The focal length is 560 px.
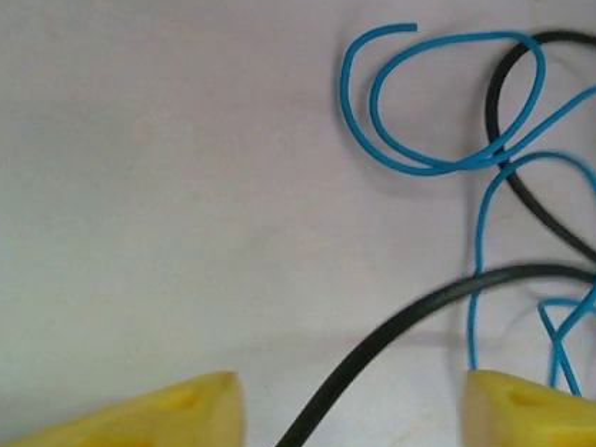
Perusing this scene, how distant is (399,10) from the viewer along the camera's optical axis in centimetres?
12.3

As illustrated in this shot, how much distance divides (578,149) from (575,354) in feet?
0.191

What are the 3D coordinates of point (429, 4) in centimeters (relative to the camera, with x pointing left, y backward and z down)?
(-3.0, -12.6, -5.1)

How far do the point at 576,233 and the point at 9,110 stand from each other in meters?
0.139

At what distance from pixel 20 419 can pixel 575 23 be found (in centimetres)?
15.7

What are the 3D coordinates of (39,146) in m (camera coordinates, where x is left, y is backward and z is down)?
(0.044, -0.098, -0.013)

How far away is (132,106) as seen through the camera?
0.103 meters

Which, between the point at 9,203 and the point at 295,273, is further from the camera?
the point at 295,273

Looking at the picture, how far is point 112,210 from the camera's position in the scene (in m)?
0.104

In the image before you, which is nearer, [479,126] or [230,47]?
[230,47]

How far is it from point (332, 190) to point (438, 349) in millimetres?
48

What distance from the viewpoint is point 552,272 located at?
0.475 ft

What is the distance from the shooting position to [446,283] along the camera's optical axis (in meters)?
0.130

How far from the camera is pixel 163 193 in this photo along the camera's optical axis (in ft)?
0.351

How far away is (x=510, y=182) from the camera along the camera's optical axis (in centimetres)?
13.9

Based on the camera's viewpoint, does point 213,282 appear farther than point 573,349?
No

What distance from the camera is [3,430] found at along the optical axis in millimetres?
100

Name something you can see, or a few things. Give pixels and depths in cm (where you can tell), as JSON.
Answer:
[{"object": "thin flexible light-blue wires", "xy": [499, 156]}, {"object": "white table", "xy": [99, 63], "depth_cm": 10.0}]
